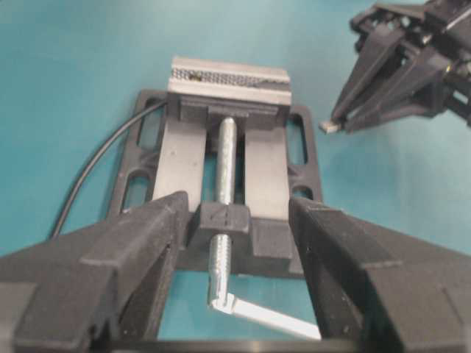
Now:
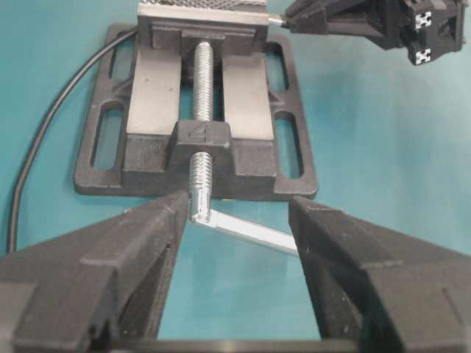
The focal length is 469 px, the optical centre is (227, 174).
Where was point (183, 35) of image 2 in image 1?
[209, 112]
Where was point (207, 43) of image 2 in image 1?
[231, 120]
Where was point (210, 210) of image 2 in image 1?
[228, 294]
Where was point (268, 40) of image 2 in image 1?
[290, 114]
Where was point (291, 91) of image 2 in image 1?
[310, 165]
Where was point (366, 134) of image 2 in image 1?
[381, 212]
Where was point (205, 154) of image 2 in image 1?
[225, 236]
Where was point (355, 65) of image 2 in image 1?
[372, 138]
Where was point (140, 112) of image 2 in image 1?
[165, 187]
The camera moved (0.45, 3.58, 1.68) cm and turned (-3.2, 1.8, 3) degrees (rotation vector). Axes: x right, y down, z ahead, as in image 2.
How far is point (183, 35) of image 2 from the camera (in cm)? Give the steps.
Same point in image 1: (209, 112)
Lens distortion: small
Corrected for the turn = (209, 112) rotated by (3.2, -1.8, -3) degrees = (190, 86)
Parallax in y = 86 - 35 = 51 px
Pixels from centre = 86 - 174 = -88 px
Depth = (focal length · move down - pixels from centre · move ahead) / parallax = (469 · 3.58 - (-88) · 1.68) / 51 = (1679.02 - (-147.84)) / 51 = 1826.86 / 51 = 35.8 cm
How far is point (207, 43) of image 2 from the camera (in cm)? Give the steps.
Same point in image 1: (231, 120)
Lens distortion: small
Corrected for the turn = (231, 120) rotated by (3.2, -1.8, -3) degrees = (213, 93)
Parallax in y = 93 - 43 = 50 px
Pixels from centre = 93 - 174 = -81 px
Depth = (focal length · move down - pixels from centre · move ahead) / parallax = (469 · 3.58 - (-81) · 1.68) / 50 = (1679.02 - (-136.08)) / 50 = 1815.1 / 50 = 36.3 cm
